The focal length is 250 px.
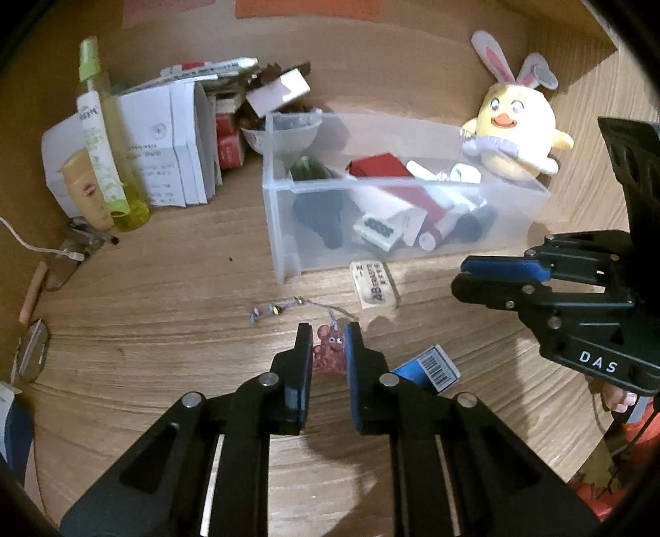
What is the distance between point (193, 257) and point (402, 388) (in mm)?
187

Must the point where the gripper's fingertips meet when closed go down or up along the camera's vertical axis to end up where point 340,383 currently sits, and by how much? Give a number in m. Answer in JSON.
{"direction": "down", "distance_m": 0.031}

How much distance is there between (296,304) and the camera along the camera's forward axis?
0.168 meters

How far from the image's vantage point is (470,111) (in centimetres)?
36.3

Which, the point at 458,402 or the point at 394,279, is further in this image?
the point at 394,279

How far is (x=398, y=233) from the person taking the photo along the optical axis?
6.73 inches

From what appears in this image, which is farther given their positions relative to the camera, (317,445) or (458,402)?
(317,445)

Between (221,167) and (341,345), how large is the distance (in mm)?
253

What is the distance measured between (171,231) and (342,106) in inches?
12.00

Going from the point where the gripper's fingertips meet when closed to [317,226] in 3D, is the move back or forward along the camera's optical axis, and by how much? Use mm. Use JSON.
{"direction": "forward", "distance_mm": 19}

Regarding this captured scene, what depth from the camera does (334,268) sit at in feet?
0.616

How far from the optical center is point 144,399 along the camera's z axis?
11.0 centimetres

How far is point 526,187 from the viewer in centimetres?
19.8

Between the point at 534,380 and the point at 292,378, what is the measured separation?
174 mm

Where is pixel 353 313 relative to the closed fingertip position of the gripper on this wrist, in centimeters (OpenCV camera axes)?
(1.6, -0.4, 3.5)

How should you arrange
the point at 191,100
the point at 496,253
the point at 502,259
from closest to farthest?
the point at 502,259
the point at 191,100
the point at 496,253

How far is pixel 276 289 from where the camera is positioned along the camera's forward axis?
0.576 ft

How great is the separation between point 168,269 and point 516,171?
1.165ft

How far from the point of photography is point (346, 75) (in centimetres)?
30.2

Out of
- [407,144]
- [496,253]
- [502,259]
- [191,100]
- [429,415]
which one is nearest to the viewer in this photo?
[429,415]

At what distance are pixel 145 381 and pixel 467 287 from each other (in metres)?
0.210

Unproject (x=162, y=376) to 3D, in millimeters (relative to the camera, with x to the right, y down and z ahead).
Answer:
(-105, 69, 123)

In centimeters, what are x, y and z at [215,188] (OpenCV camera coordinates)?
(-13.4, -9.1, 26.5)

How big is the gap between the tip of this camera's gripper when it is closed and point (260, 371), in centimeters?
4.8

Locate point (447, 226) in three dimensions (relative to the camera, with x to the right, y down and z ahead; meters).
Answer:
(0.089, -0.030, 0.175)

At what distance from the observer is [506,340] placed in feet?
0.496

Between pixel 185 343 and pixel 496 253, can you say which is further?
pixel 496 253
